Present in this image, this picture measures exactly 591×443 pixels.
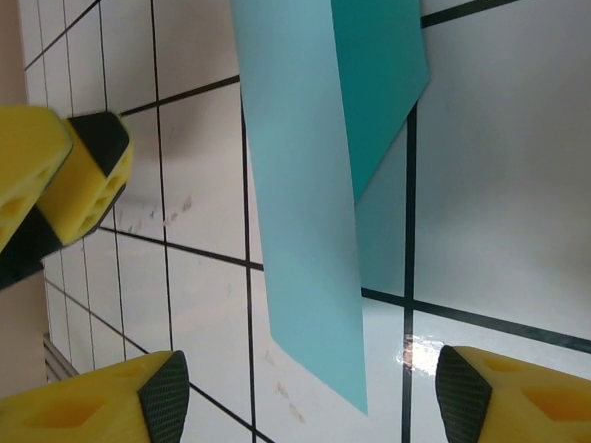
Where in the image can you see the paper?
[304,199]

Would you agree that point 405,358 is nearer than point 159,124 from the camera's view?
Yes

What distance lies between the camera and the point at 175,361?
8.7cm

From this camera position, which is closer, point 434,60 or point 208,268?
point 434,60

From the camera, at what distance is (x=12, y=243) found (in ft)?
0.577

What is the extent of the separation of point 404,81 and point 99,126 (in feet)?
0.406

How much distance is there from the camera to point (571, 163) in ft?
0.350

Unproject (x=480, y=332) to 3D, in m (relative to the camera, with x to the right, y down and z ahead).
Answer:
(0.062, 0.037, 0.129)

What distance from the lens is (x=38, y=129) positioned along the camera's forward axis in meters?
0.121

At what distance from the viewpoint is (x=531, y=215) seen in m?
0.115

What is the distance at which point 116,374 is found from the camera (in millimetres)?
77

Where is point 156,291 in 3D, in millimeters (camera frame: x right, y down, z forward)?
(-109, 55, 311)

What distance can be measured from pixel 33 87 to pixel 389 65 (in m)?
0.573

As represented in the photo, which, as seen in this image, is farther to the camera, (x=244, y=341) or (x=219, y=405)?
(x=219, y=405)

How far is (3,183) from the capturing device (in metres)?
0.113

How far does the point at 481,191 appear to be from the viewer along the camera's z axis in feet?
0.411

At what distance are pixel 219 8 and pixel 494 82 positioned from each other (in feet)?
0.524

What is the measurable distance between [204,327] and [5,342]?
520 millimetres
